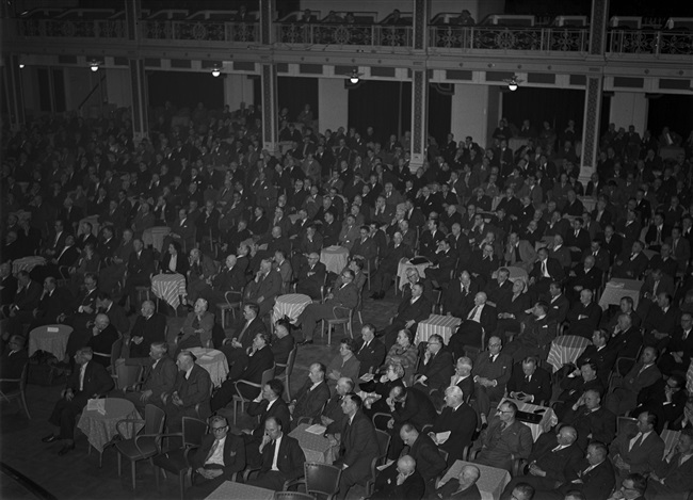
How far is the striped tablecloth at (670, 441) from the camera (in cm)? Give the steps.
Endpoints: (664, 429), (664, 457)
True size ≈ 31.3 cm
Size in pixels = 457 − 429 = 28 px
Focal length ≈ 820 px
Distance from the camera = focal length × true size ÷ size in pixels = 820 × 31.3 ÷ 28 = 916.6 cm
